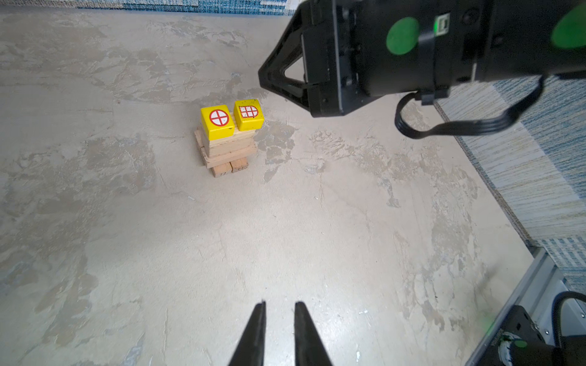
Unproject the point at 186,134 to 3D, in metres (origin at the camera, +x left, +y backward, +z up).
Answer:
(0.141, -0.307, 0.058)

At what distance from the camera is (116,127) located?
0.914 ft

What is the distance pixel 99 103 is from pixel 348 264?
0.417 m

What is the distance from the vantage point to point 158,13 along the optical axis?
373 millimetres

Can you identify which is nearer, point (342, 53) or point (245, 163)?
point (342, 53)

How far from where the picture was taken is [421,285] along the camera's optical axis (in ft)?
1.137

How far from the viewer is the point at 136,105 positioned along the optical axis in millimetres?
297

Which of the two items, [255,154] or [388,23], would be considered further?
[255,154]

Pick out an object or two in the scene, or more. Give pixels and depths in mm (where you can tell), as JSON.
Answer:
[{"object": "cross-marked cube", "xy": [218, 122], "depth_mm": 225}, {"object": "window-marked cube", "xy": [248, 113]}]

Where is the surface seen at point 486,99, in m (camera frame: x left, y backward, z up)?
(-0.511, -0.511, 0.179)

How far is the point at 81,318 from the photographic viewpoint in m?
0.204

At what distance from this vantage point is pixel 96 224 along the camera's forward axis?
234 mm

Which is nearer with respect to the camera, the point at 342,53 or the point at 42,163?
the point at 342,53

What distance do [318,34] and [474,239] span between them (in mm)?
534

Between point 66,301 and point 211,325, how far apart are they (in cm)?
14.4

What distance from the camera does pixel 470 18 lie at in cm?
8.9

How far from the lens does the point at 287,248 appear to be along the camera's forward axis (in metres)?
0.295

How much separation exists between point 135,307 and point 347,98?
28.0 cm
